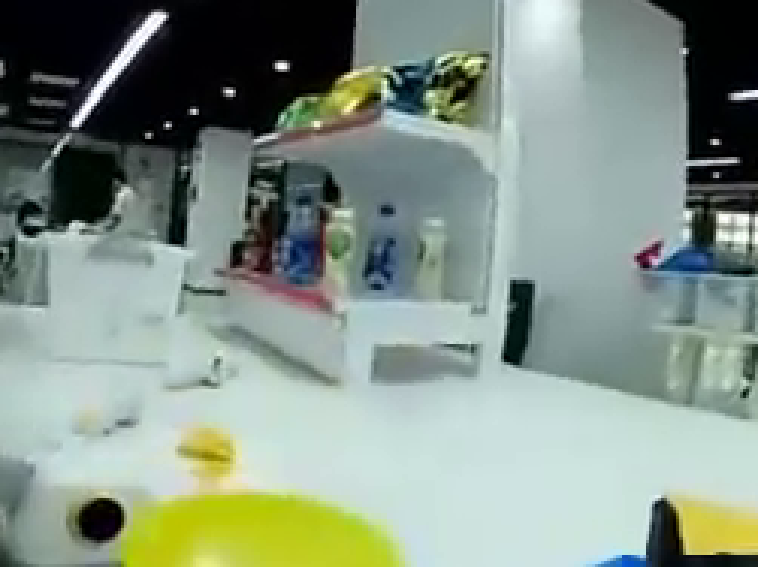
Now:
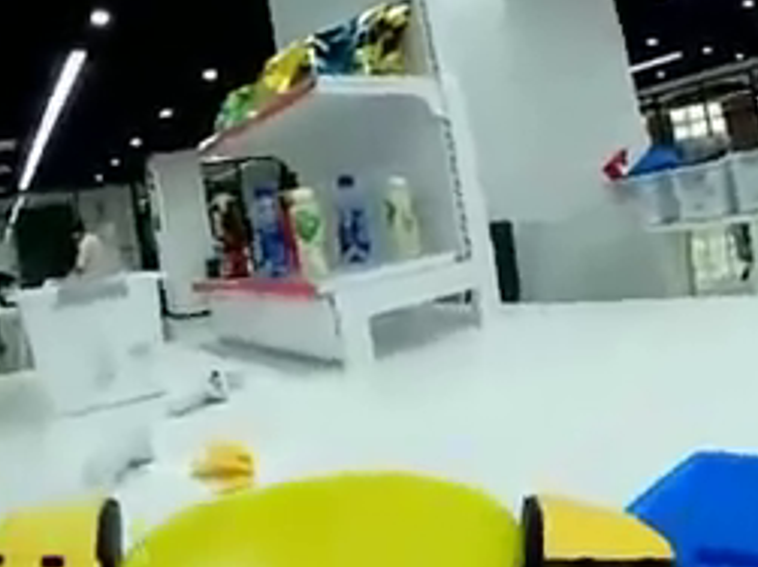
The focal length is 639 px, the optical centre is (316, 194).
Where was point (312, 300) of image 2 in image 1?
[326, 314]
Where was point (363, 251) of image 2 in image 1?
[385, 281]
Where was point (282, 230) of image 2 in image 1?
[314, 241]
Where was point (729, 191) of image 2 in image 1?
[748, 309]
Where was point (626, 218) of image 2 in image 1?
[645, 309]
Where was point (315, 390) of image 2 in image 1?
[306, 399]
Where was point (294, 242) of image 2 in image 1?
[323, 256]
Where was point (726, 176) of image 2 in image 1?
[749, 294]
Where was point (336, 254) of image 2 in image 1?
[359, 277]
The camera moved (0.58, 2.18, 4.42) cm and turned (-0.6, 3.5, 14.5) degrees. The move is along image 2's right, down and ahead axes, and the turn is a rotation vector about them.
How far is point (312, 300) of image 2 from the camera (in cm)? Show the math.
Match in image 1: (326, 314)
Lens distortion: small
Without the rotation = (326, 314) rotated by (0.6, -3.5, -14.5) degrees = (316, 306)
Shift in y = 306 - 300 = 6 px, too small to triangulate
Depth ~ 119.6 cm
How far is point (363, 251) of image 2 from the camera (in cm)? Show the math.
Match in image 1: (385, 281)
Lens distortion: small
Without the rotation = (385, 281) rotated by (0.6, -3.5, -14.5) degrees = (365, 259)
Shift in y = 259 - 251 = 8 px, too small to triangulate
Depth ~ 151.5 cm
